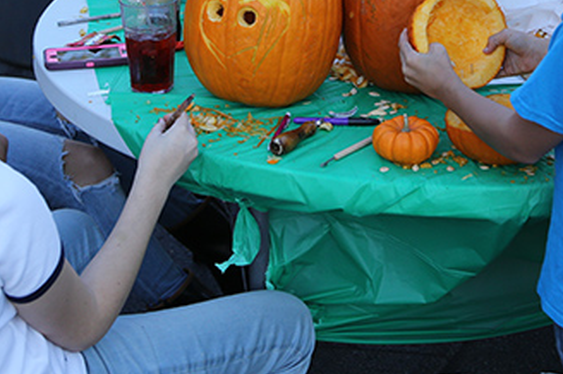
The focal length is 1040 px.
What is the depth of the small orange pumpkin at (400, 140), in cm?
206.1
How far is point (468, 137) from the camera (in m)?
2.066
